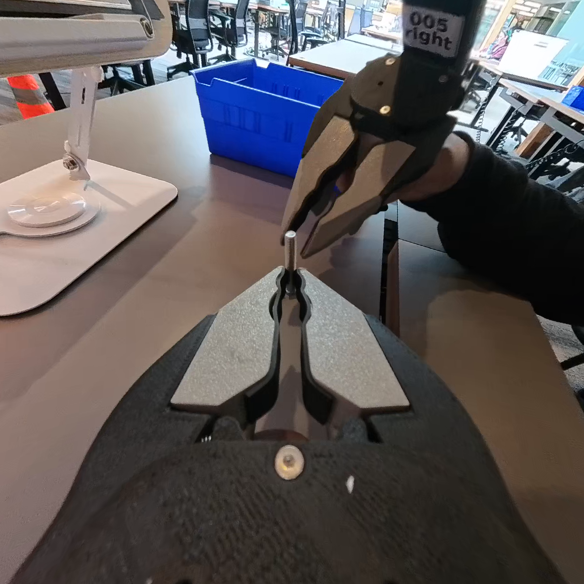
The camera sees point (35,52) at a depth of 146 mm.
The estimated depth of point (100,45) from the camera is 175 mm.
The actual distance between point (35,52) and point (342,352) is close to 244 mm.
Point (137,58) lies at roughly 217 mm from the camera.
